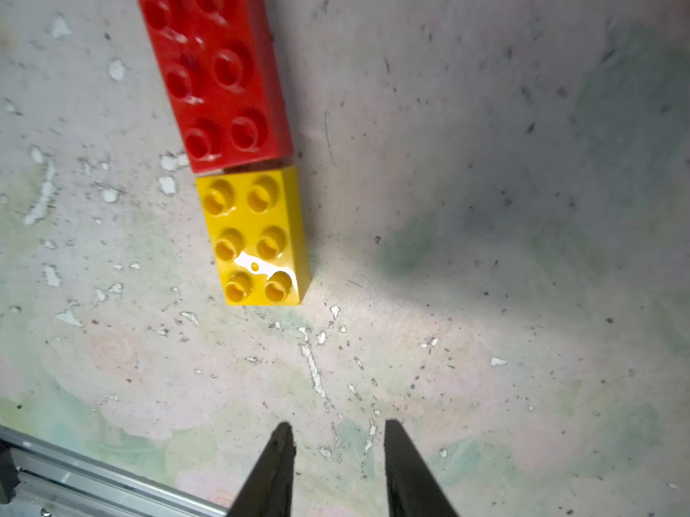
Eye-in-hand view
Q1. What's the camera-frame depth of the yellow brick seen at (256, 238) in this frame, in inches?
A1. 4.2 in.

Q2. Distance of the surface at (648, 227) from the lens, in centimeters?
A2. 10.8 cm.

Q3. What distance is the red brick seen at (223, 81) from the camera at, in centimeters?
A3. 8.5 cm.

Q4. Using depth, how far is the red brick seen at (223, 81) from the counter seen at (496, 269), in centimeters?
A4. 11.5 cm.

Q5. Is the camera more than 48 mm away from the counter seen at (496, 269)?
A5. Yes.

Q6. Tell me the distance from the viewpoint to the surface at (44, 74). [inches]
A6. 4.5 in.

